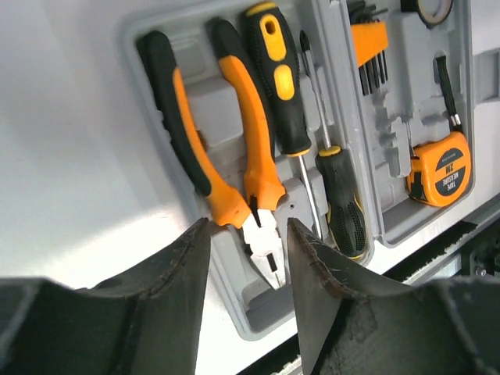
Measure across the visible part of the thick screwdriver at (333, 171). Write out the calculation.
True size ~ 15.4 cm
Opposite edges: (300, 36), (355, 258)
Apparent size = sqrt((355 - 300)**2 + (258 - 36)**2) = 229 px
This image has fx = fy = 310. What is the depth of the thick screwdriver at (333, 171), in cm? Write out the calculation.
Distance from the camera = focal length * true size / apparent size = 310 * 15.4 / 229 = 20.8 cm
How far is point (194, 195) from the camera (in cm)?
16.6
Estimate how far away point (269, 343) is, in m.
0.24
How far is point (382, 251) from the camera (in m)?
0.27
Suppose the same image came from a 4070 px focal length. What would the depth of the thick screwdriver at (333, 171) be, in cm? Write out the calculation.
Distance from the camera = focal length * true size / apparent size = 4070 * 15.4 / 229 = 273.7 cm
